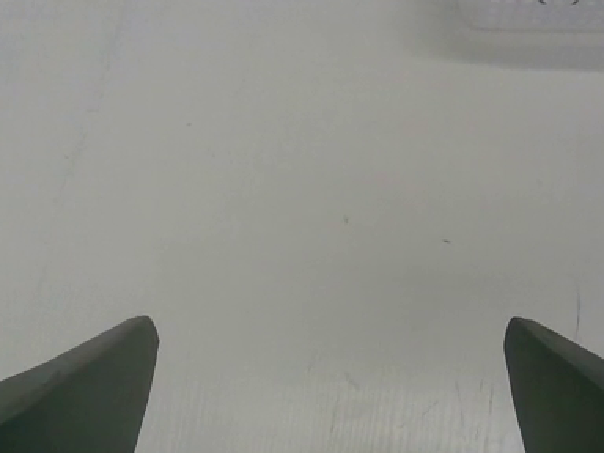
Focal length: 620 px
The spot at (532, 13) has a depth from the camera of 43.4 cm.
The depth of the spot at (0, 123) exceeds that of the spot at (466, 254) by 10.9 cm.
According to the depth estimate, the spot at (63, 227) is 45.9 cm from the camera.
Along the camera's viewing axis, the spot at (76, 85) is 51.2 cm out.
